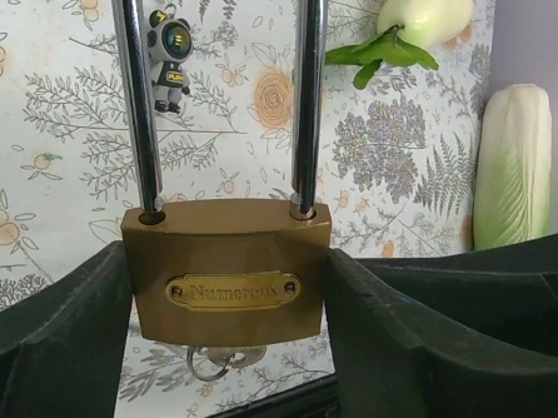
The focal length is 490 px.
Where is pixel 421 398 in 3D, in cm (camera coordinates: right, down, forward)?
(2.1, 2.9, 7.6)

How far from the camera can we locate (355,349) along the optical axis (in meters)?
0.113

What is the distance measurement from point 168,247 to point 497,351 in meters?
0.081

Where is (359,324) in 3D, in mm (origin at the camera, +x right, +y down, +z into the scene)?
(17, 25, 110)

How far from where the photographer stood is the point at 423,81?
1.709 feet

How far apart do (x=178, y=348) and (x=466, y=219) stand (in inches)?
16.63

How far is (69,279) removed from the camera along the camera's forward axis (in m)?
0.108

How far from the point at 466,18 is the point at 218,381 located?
1.274 ft

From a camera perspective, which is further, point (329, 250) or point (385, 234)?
point (385, 234)

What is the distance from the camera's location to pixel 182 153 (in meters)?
0.315

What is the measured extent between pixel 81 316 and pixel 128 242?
36 mm

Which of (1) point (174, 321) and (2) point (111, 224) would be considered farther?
(2) point (111, 224)

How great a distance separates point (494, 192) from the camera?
60.0 cm

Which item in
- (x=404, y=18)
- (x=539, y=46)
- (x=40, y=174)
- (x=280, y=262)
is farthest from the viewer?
(x=539, y=46)

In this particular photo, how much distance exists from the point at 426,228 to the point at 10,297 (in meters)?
0.431

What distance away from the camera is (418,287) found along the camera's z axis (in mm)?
178

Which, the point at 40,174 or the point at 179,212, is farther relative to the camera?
the point at 40,174

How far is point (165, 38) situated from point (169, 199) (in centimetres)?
10.0

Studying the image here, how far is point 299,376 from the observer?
0.426 meters

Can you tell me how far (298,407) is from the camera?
1.388 feet

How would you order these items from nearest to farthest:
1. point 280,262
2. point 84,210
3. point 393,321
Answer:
point 393,321
point 280,262
point 84,210

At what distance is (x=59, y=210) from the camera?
0.261m

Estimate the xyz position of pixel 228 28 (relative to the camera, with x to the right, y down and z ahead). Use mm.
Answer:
(-35, -124, 331)
